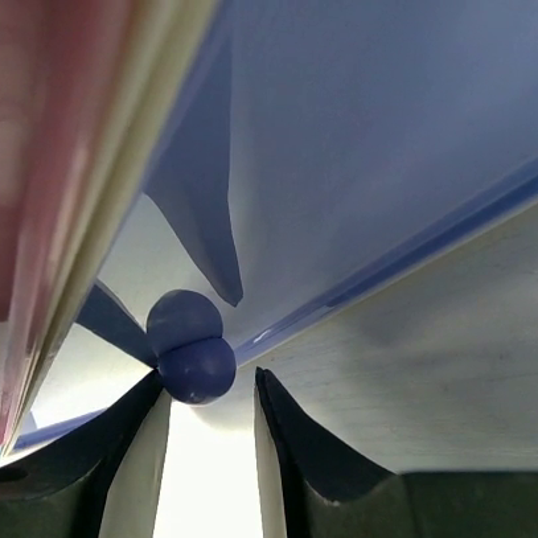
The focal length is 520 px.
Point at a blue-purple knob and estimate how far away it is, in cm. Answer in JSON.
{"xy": [197, 364], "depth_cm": 13.6}
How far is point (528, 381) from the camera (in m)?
0.09
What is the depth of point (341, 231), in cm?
11.3
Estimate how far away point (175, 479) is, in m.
0.28
